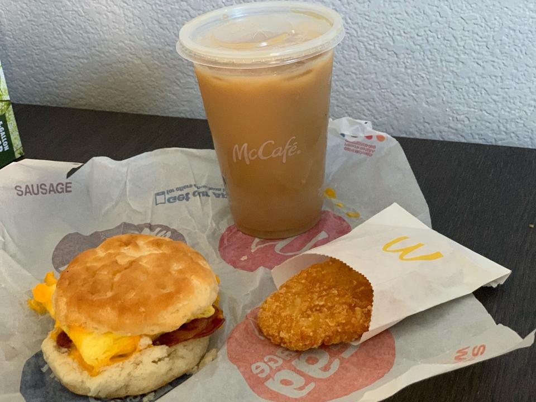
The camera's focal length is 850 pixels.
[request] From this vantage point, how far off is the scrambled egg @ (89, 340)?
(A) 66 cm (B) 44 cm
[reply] (B)
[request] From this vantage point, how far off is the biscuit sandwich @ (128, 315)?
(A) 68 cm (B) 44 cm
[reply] (B)
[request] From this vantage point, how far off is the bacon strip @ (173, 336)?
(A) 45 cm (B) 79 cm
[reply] (A)
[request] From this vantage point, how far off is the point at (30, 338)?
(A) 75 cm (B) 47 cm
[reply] (B)
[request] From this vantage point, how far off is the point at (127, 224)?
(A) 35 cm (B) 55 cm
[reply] (B)
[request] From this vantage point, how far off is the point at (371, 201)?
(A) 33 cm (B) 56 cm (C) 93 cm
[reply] (B)
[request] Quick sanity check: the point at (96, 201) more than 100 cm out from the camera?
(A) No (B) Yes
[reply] (A)
